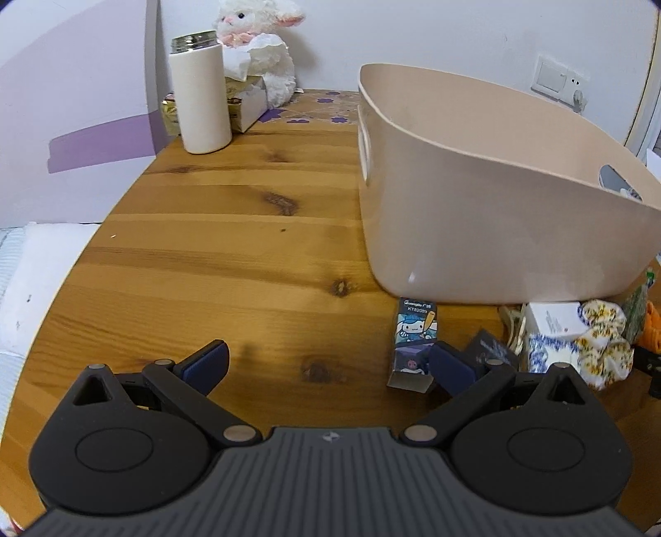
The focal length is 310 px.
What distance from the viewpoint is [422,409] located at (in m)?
0.16

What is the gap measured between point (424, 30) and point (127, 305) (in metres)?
0.63

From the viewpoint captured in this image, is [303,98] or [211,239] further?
[303,98]

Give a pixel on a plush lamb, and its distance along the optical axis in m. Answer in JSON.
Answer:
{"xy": [260, 46], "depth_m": 0.368}

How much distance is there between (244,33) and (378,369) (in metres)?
0.50

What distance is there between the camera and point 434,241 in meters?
0.15

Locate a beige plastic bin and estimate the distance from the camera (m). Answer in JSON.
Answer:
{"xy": [475, 215], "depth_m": 0.132}

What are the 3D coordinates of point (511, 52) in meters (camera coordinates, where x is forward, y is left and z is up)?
(0.432, -0.370, 0.446)

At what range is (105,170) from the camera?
0.53 m

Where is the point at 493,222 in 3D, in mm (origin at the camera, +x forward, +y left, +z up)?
(134, -78, 23)

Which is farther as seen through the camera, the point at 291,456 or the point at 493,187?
the point at 493,187

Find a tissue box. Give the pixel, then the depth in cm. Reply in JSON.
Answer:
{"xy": [248, 103], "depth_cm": 37.3}

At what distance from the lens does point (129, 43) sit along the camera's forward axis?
1.223ft

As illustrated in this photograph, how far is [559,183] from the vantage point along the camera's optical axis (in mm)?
108

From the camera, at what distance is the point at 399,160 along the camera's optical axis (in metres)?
0.13

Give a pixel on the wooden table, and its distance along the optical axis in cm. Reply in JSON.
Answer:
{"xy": [231, 248], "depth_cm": 23.5}

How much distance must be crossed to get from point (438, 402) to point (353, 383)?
51 mm

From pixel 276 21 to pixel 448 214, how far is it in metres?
0.46

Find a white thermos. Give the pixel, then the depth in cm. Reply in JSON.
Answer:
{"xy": [201, 93], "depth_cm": 28.8}

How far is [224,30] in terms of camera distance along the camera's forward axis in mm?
360

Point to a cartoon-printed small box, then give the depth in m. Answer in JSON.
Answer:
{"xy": [413, 343], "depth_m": 0.158}

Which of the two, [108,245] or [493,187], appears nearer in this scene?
[493,187]

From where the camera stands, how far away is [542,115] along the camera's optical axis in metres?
0.26
